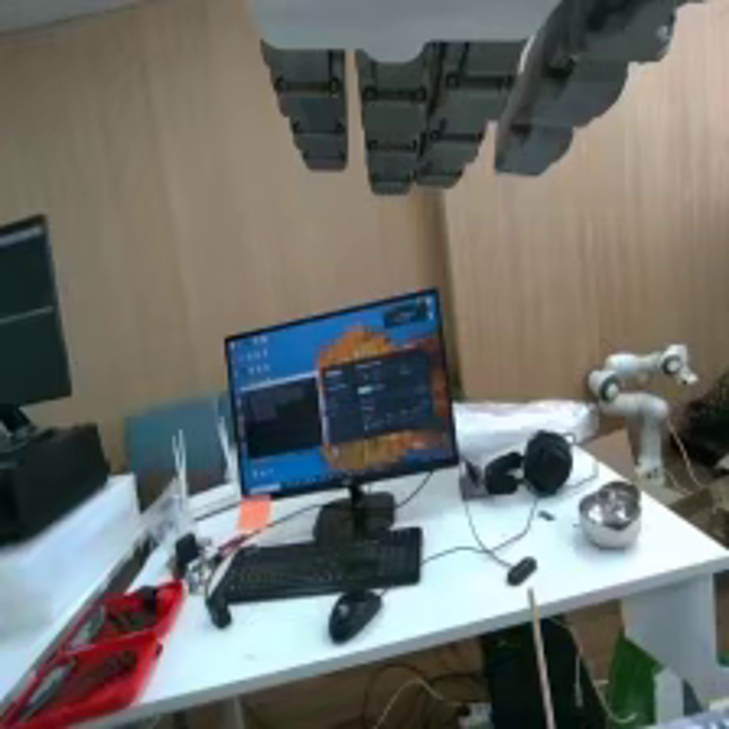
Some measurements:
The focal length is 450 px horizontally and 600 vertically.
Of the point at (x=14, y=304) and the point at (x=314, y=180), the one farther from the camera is the point at (x=314, y=180).
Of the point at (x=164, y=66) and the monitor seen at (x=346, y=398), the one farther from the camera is the point at (x=164, y=66).
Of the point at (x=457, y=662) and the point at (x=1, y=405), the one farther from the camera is the point at (x=457, y=662).
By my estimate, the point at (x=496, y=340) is 260 cm from the camera.
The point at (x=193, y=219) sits 253 cm from the camera.
